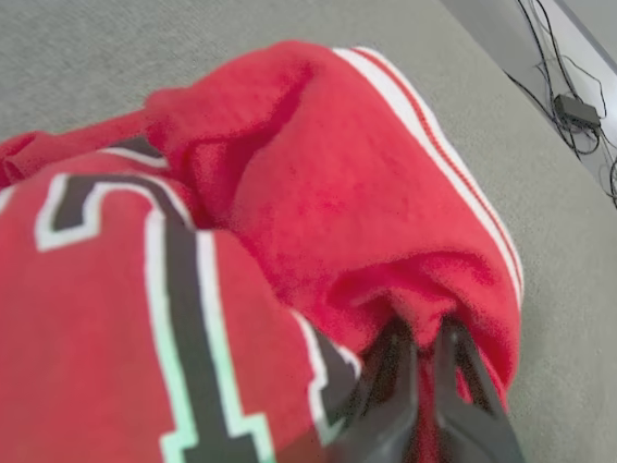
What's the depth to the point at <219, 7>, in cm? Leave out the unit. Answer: 31.0
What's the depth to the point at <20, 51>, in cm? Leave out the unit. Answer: 24.2
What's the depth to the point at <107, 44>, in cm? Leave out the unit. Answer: 26.2
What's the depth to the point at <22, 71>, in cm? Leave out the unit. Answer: 23.8
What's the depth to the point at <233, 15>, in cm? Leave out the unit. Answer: 31.1
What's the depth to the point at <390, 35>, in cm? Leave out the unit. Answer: 38.2
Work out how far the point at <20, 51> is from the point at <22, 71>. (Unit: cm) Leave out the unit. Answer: 1.1
